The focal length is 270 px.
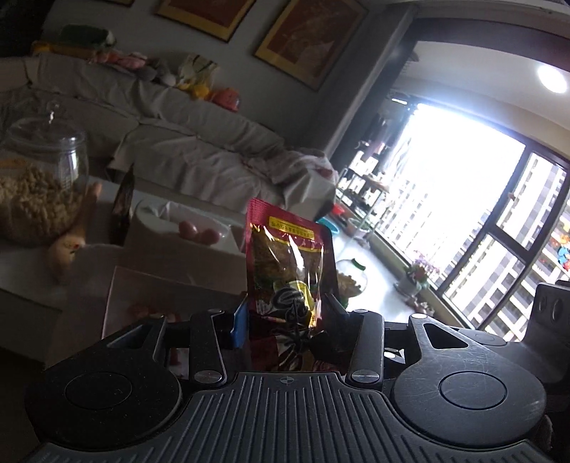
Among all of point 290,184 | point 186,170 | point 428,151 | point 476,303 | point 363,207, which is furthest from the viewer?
point 363,207

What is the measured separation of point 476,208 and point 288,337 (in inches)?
123.57

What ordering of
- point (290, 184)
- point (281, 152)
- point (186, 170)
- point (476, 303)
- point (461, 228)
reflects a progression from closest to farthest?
1. point (186, 170)
2. point (290, 184)
3. point (281, 152)
4. point (476, 303)
5. point (461, 228)

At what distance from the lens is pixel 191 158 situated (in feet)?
4.529

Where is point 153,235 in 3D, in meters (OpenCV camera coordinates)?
(-0.183, -0.001, 0.339)

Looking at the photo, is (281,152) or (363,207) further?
(363,207)

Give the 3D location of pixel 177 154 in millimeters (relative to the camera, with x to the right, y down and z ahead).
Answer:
(-591, -446, 1328)

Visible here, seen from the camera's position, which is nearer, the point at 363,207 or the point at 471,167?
the point at 471,167

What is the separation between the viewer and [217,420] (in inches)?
1.81

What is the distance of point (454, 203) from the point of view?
2.650 m

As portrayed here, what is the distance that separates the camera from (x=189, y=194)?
141.7 centimetres

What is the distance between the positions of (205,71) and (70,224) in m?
1.706

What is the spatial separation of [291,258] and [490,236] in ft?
10.123

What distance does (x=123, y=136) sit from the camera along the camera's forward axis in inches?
46.97

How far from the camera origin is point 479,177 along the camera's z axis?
240.6 cm

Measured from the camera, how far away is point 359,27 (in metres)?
1.903

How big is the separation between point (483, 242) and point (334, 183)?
1969mm

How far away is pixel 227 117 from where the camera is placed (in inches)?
73.57

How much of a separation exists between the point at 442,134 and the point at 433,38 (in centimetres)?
146.1

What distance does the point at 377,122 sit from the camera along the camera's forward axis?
2.790 metres

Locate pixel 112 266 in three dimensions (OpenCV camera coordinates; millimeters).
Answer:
(-279, 49, 363)

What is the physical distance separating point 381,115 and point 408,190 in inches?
40.34

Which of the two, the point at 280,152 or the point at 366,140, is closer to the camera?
the point at 280,152
